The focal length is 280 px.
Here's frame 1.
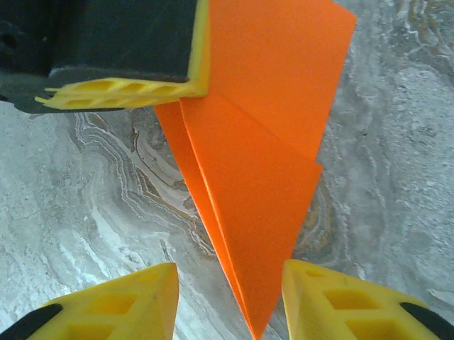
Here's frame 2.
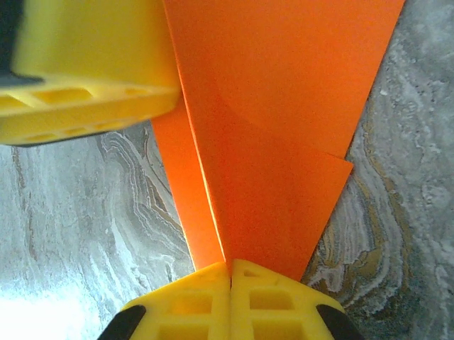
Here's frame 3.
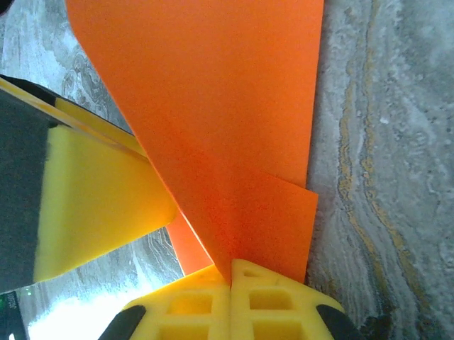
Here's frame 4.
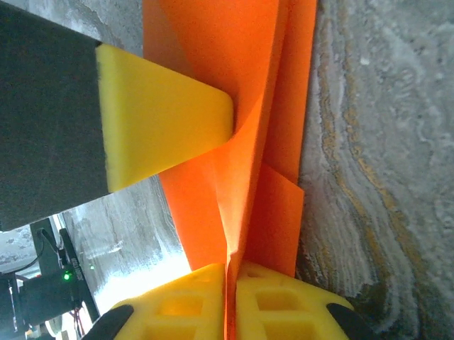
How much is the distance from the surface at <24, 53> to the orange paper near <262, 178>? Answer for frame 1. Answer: 99 millimeters
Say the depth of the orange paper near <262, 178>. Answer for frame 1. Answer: 133 millimeters
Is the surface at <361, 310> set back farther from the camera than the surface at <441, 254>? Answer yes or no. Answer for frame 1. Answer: no
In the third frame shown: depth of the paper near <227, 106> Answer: 85 millimeters
